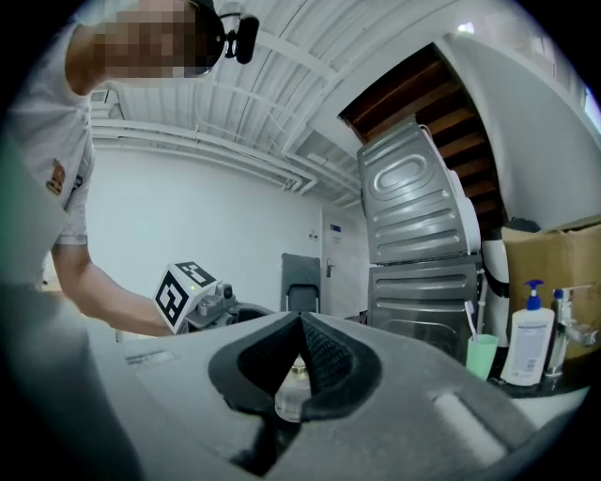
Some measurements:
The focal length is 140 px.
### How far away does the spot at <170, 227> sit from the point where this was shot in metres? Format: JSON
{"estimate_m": 1.36}

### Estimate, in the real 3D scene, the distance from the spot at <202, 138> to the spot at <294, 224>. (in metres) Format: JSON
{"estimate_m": 1.79}

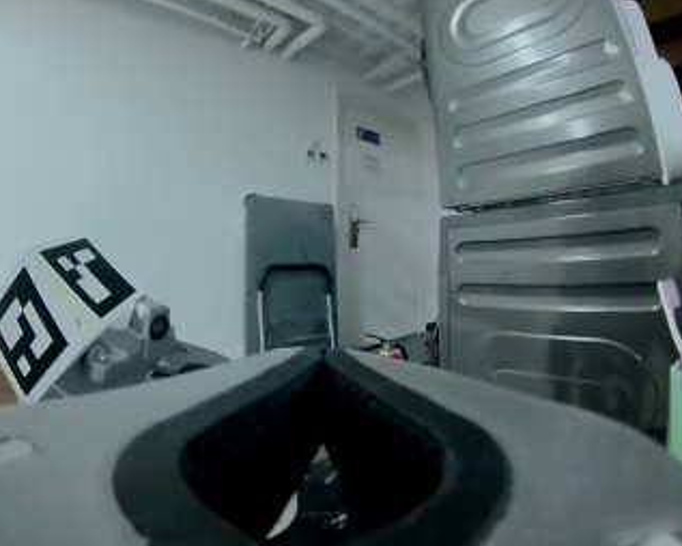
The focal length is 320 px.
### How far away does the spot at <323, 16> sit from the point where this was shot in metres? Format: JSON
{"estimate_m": 1.72}

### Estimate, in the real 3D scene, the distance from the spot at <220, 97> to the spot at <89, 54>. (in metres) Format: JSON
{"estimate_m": 0.85}

